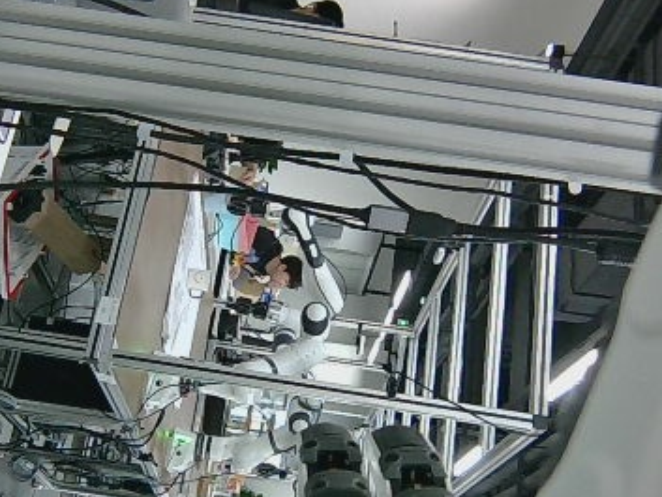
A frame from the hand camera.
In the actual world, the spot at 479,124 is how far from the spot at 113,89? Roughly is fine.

9 inches.

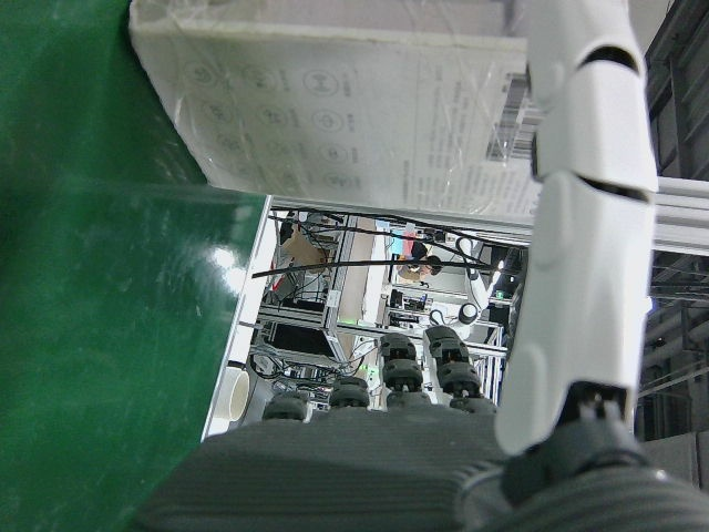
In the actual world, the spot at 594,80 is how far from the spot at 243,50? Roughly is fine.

4 inches.

